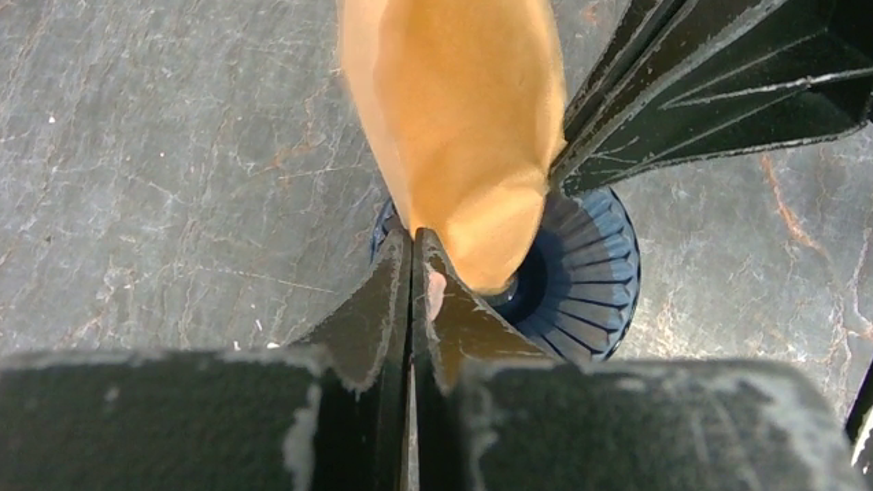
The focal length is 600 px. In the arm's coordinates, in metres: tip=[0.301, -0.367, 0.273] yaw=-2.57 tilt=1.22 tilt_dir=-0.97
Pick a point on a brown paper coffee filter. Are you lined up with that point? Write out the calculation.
Brown paper coffee filter: pixel (448, 50)
Spot straight below the gripper: (450, 325)
Error right in the image ≈ 0.011 m
Error up in the image ≈ 0.039 m
Image right, in the arm's axes = (cos(yaw), sin(yaw)) = (cos(-2.57), sin(-2.57)) = (-0.841, -0.541)
Image up, in the arm's axes = (-sin(yaw), cos(yaw)) = (0.541, -0.841)
Move = error right * image right + error up * image up = 0.011 * (-0.841, -0.541) + 0.039 * (0.541, -0.841) = (0.012, -0.039) m
Target = tip + move = (0.301, -0.367) + (0.012, -0.039) = (0.313, -0.406) m
Length of the move = sqrt(0.012^2 + (-0.039)^2) = 0.041 m
Lined up (within 0.02 m)? 0.041 >= 0.02, so no
